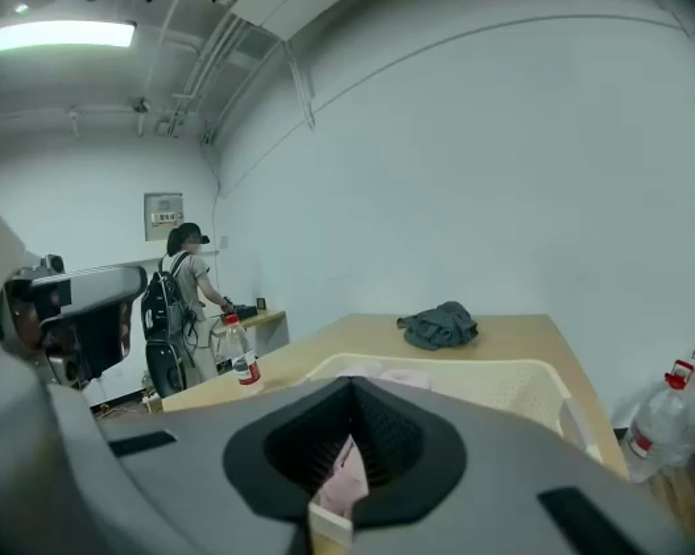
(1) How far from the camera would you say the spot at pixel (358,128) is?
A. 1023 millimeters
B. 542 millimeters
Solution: A
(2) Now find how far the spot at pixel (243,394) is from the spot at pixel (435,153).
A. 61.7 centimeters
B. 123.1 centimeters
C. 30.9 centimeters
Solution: B
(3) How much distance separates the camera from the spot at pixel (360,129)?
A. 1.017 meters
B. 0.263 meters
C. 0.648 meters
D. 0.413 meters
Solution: A
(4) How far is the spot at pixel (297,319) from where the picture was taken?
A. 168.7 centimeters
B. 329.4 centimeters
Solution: A
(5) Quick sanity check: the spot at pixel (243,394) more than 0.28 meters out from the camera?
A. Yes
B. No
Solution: A
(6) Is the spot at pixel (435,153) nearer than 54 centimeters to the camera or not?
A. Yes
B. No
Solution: B
